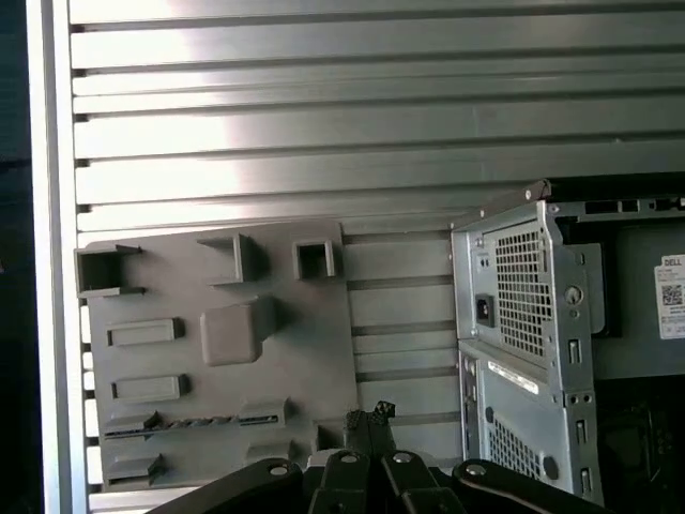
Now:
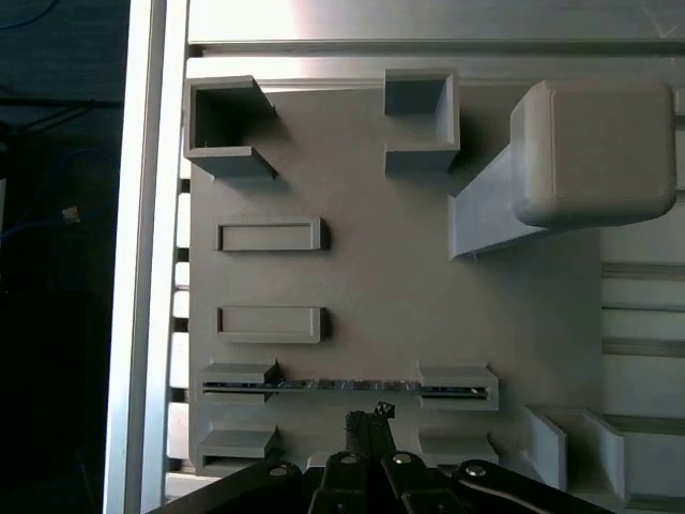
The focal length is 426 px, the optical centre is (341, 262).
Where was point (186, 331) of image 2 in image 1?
[94, 398]
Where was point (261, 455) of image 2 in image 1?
[146, 473]
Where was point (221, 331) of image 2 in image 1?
[115, 397]
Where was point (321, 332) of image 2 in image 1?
[180, 391]
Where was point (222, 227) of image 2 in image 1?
[110, 331]
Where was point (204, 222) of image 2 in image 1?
[99, 328]
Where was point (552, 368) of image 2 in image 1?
[327, 396]
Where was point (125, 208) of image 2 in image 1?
[43, 320]
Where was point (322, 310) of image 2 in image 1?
[179, 377]
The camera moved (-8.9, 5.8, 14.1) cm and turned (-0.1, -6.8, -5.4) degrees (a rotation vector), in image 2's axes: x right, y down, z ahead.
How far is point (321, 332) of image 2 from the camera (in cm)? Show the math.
Match in image 1: (180, 391)
Lens distortion: small
Corrected for the turn = (180, 391) rotated by (0.1, 6.8, 5.4) degrees = (225, 373)
Parallax in x = 225 - 321 = -96 px
Pixels from centre = 225 - 341 = -116 px
Depth = (focal length × move right - pixels from centre × move ahead) / parallax = (426 × (-8.9) - (-116) × 14.1) / (-96) = (-3791.4 - (-1635.6)) / (-96) = -2155.8 / (-96) = 22.5 cm
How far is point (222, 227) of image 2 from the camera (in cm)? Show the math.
Match in image 1: (110, 331)
Lens distortion: small
Corrected for the turn = (110, 331) rotated by (0.1, 6.8, 5.4) degrees = (167, 308)
Parallax in y = 308 - 227 = 81 px
Pixels from centre = 308 - 262 = 46 px
Depth = (focal length × move down - pixels from centre × move ahead) / parallax = (426 × 5.8 - 46 × 14.1) / 81 = (2470.8 - 648.6) / 81 = 1822.2 / 81 = 22.5 cm
